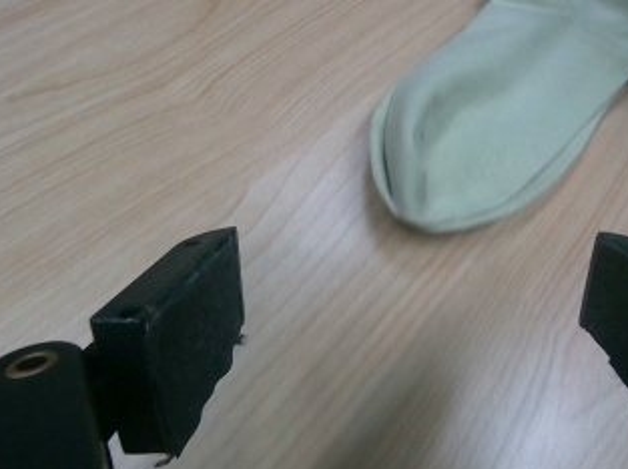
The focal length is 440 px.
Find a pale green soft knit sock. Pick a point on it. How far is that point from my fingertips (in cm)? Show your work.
Where the fingertips would meet: at (410, 269), depth ≈ 11.4 cm
Pale green soft knit sock: at (486, 119), depth ≈ 18.0 cm
Ahead = object depth − fingertip depth = 18.0 − 11.4 = 6.6 cm
Right of the fingertips ≈ 3.7 cm
Down from the fingertips ≈ -5.8 cm
Distance = √(ahead² + right² + down²) = √(6.6² + 3.7² + (-5.8)²) = 9.5 cm
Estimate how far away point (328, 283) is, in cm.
14.7
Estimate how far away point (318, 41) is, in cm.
20.3
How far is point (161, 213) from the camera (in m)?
0.152
